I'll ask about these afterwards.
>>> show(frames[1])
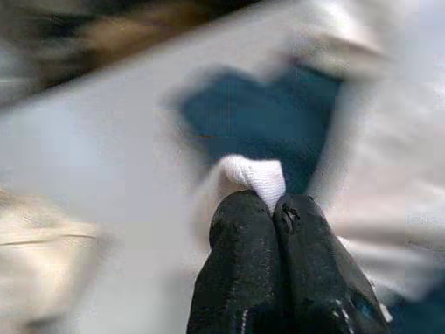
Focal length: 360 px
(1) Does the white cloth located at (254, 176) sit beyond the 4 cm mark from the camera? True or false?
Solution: true
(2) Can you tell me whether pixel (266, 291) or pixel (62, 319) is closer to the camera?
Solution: pixel (266, 291)
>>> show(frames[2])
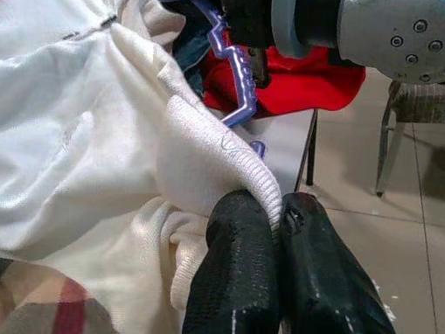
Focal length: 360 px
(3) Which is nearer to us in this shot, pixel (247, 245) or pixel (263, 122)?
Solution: pixel (247, 245)
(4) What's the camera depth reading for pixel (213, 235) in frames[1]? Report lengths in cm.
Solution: 7.7 cm
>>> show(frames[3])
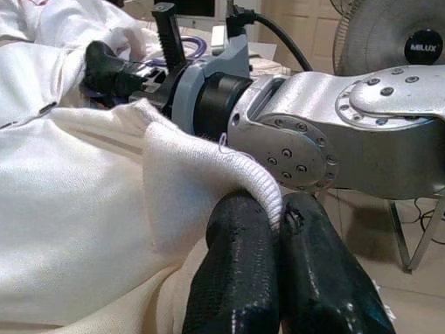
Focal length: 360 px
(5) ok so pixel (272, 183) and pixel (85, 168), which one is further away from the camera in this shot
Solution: pixel (85, 168)
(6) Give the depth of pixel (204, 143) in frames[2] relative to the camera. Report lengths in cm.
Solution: 9.5 cm
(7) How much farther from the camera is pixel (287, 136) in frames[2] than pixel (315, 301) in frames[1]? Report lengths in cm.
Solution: 25.8 cm
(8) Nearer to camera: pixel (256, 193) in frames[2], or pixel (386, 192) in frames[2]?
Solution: pixel (256, 193) in frames[2]
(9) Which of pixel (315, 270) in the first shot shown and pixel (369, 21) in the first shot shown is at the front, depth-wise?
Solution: pixel (315, 270) in the first shot shown
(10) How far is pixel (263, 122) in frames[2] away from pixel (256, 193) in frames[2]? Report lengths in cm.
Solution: 26.1 cm
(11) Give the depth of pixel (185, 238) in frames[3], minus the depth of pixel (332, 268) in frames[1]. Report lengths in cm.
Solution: 4.4 cm
